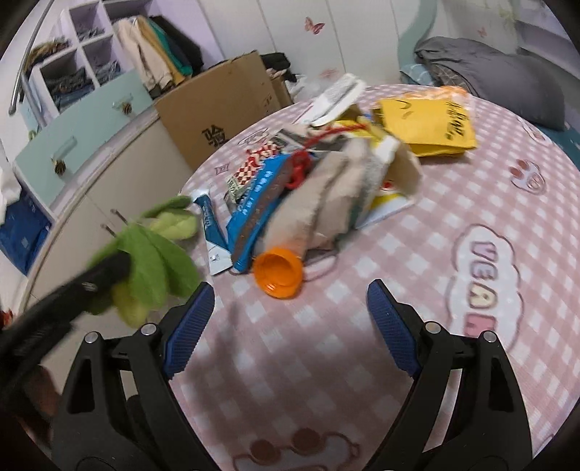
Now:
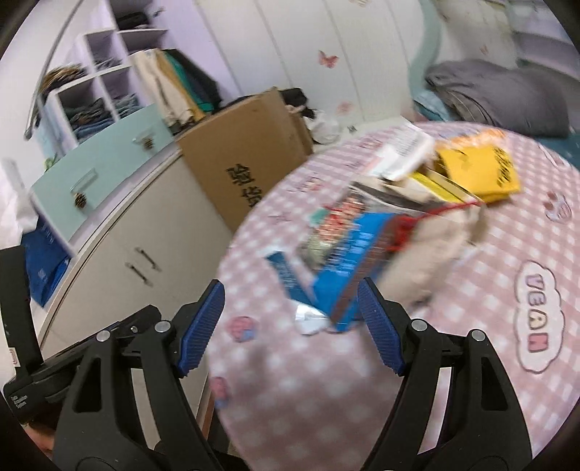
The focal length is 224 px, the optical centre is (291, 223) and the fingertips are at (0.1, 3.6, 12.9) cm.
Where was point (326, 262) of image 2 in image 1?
[239, 203]
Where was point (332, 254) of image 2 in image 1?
[243, 194]
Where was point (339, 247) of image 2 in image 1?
[248, 187]
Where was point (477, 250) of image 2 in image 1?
[410, 203]
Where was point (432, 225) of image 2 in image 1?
[327, 161]
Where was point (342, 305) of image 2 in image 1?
[240, 243]
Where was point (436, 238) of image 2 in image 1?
[327, 173]
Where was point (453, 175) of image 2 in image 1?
[389, 123]
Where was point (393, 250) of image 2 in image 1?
[288, 188]
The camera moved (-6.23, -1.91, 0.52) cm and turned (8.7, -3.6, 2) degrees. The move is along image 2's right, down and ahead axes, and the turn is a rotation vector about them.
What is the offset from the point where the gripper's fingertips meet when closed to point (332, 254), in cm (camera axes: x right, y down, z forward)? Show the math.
Same point in image 1: (243, 194)
Lens distortion: small
With the camera's turn undone = (243, 194) rotated by (-8.7, 3.6, -2) degrees = (257, 230)
Disparity in x = 257 - 332 = -75 px
Pixels from centre = 257 - 291 = -34 px
Depth = (focal length · move right - pixels from centre · move ahead) / disparity = (224 · (-6.23) - (-34) · 0.52) / (-75) = (-1395.52 - (-17.68)) / (-75) = -1377.84 / (-75) = 18.4 cm
Right of the camera = (x - centre x) · depth / focal length = (332 - 291) · 18.4 / 224 = 3.4 cm
Down from the camera = (y - centre y) · depth / focal length = (254 - 223) · 18.4 / 224 = 2.5 cm
Offset = (right, down, depth) - fingertips = (3.4, 2.5, 18.4) - (0.1, 3.6, 12.9) = (3.3, -1.1, 5.5) cm
Between the fingers? no
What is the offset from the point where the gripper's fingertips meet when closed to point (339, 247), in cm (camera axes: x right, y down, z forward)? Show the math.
Same point in image 1: (248, 187)
Lens distortion: small
With the camera's turn undone = (248, 187) rotated by (-8.7, 3.6, -2) degrees = (262, 223)
Disparity in x = 262 - 339 = -77 px
Pixels from centre = 262 - 291 = -29 px
Depth = (focal length · move right - pixels from centre · move ahead) / disparity = (224 · (-6.23) - (-29) · 0.52) / (-77) = (-1395.52 - (-15.08)) / (-77) = -1380.44 / (-77) = 17.9 cm
Right of the camera = (x - centre x) · depth / focal length = (339 - 291) · 17.9 / 224 = 3.8 cm
Down from the camera = (y - centre y) · depth / focal length = (247 - 223) · 17.9 / 224 = 1.9 cm
Offset = (right, down, depth) - fingertips = (3.8, 1.9, 17.9) - (0.1, 3.6, 12.9) = (3.7, -1.7, 5.0) cm
Between the fingers? no
